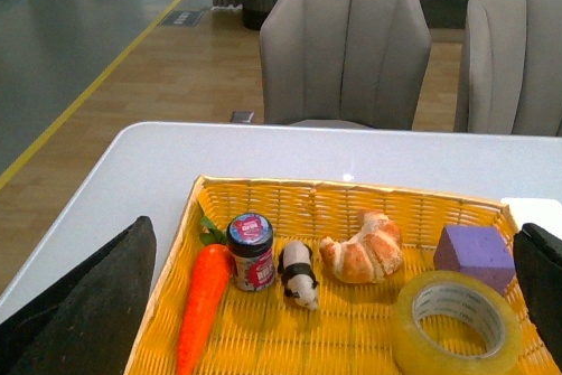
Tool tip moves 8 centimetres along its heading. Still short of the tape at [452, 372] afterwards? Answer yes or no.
yes
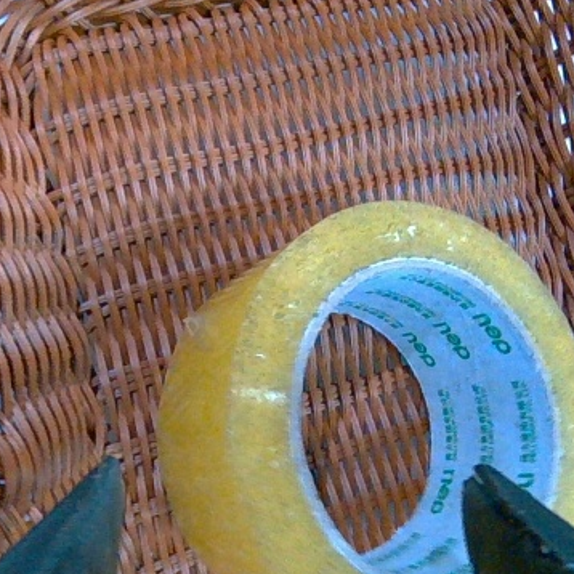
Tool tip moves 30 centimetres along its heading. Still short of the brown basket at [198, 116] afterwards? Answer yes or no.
no
